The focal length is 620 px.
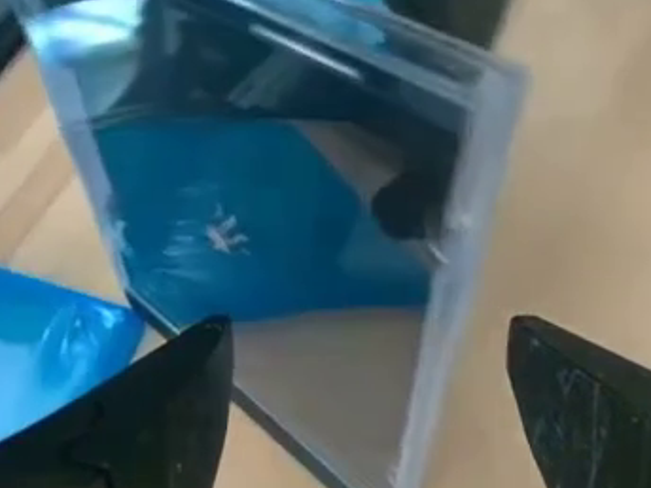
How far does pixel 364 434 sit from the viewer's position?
0.186 metres

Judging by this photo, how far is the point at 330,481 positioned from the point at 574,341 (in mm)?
110

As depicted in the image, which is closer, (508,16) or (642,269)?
(642,269)

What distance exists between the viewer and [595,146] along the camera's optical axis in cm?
21.2

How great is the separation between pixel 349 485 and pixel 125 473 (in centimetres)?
13.4

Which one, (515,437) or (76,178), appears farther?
(76,178)

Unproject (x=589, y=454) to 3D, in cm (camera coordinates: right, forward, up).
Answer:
(3.6, 8.2, -2.9)

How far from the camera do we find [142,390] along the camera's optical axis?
0.077 meters

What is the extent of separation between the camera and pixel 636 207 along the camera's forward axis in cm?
19.8

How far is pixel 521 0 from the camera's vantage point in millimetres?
252

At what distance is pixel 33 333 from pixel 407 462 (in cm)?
14.9

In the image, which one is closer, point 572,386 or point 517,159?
point 572,386

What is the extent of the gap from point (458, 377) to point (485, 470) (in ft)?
0.092

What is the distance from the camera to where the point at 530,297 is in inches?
7.65

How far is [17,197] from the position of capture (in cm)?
28.3

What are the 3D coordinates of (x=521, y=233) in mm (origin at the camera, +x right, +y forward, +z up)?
(65, 205, 3)

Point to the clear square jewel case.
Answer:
(279, 239)

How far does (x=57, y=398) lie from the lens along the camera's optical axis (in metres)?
0.213
